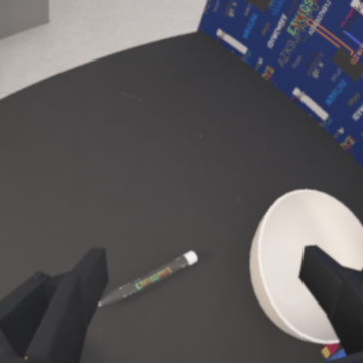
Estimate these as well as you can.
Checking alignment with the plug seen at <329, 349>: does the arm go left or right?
To grasp the plug seen at <329, 349>, the jaws have to slide right.
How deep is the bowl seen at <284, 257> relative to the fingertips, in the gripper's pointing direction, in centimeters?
The axial distance from the jaws to the bowl seen at <284, 257> is 18.8 cm.
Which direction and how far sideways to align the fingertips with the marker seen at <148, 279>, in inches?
With respect to the gripper tips, the lateral displacement of the marker seen at <148, 279> is 1.9 in to the left.
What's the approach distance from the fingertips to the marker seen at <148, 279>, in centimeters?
Measured along the approach axis, the fingertips are short of the marker seen at <148, 279> by 12.4 cm.
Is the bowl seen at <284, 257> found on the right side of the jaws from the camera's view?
yes
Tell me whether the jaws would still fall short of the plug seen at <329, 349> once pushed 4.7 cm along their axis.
yes
